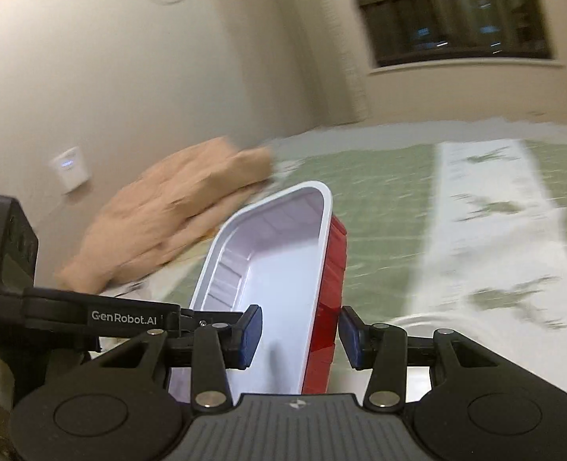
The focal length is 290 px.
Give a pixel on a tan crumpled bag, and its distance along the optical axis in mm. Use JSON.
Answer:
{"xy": [176, 213], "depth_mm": 807}

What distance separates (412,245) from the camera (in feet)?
1.653

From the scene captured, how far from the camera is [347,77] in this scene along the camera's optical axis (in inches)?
78.76

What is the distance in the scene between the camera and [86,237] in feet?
2.694

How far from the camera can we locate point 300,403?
0.054 meters

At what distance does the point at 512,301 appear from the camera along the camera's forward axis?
0.326 metres

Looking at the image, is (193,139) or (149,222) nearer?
(149,222)

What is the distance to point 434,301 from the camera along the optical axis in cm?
39.3

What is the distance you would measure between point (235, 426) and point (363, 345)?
5.9 centimetres

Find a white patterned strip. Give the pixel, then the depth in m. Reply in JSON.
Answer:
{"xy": [492, 221], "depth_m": 0.484}

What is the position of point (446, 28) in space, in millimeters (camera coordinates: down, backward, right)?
(-1467, -1496, 1136)

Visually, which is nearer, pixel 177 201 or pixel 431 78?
pixel 177 201

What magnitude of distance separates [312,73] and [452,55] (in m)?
1.099

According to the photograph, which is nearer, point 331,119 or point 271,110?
point 271,110

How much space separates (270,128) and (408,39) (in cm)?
125.3

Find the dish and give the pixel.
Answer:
(279,261)

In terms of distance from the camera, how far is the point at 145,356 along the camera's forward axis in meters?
0.070

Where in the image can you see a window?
[453, 19]

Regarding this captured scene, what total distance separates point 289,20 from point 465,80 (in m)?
1.402

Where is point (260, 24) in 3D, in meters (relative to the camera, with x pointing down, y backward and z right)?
(-1.495, -1.754, -0.184)

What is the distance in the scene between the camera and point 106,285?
2.560ft
